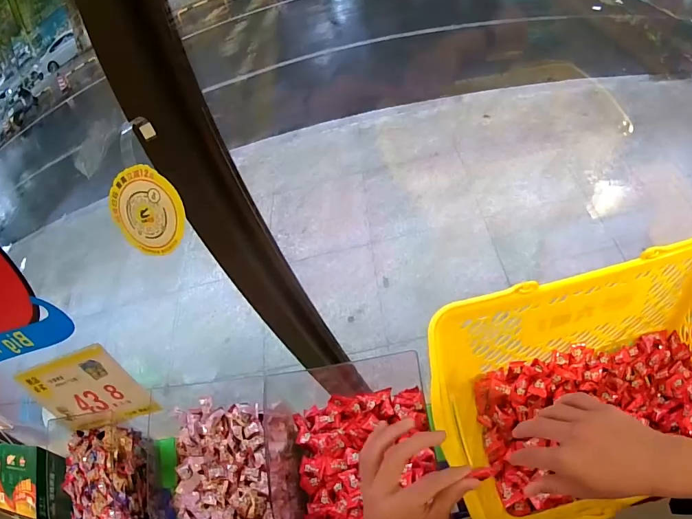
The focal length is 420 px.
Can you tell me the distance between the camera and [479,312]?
20.50 inches

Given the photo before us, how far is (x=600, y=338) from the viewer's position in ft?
1.984

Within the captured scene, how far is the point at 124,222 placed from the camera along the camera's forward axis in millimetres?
375

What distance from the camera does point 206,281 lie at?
2661 millimetres

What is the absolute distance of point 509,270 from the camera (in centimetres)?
191.2

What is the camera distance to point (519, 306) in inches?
20.47

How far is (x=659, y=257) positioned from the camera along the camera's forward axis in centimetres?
46.6

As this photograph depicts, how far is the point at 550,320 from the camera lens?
1.796 ft

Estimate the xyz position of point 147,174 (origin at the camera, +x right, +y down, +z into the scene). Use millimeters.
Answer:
(-185, -72, 347)

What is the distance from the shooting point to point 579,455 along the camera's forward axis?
279mm
